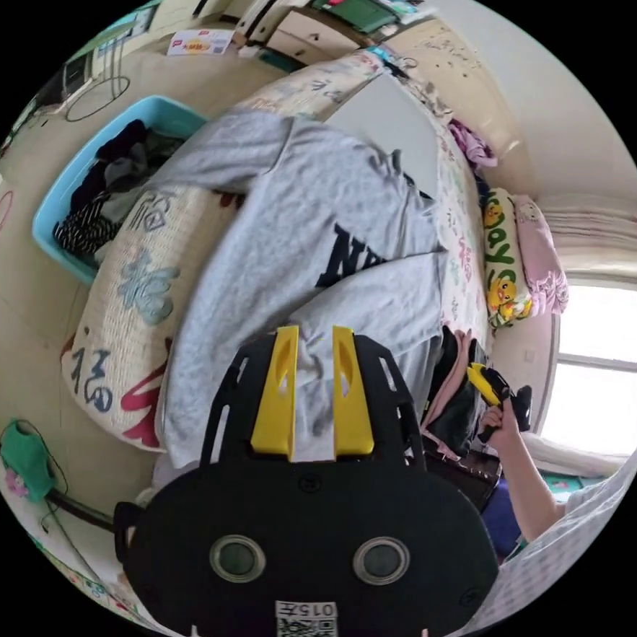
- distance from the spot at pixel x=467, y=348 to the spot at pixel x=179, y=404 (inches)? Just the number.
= 31.1
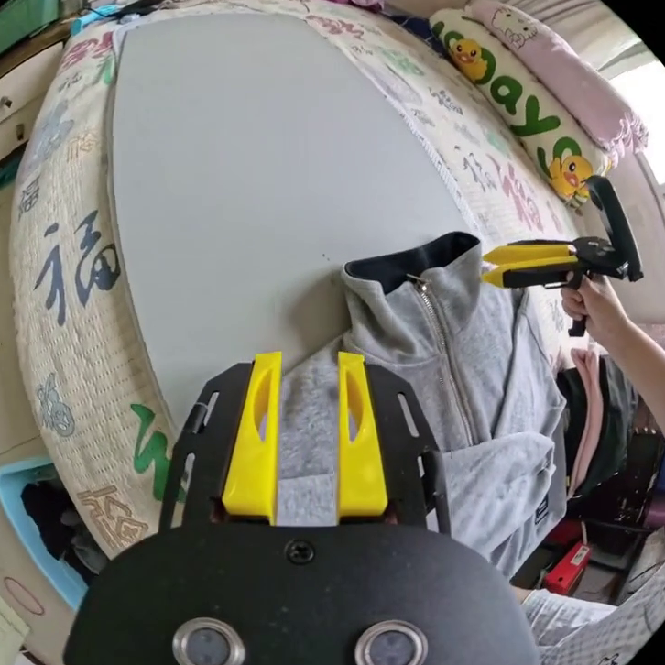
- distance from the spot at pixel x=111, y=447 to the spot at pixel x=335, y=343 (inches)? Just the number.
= 9.7
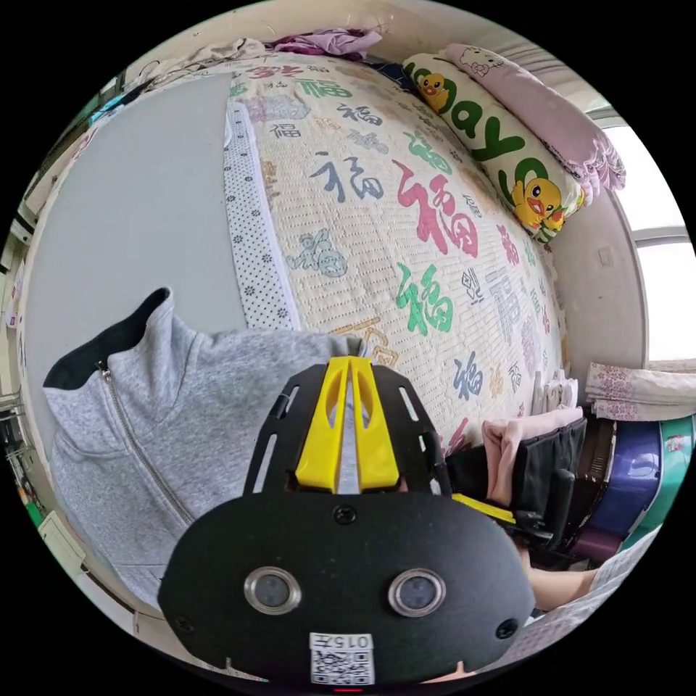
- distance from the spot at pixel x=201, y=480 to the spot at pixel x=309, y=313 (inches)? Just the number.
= 9.0
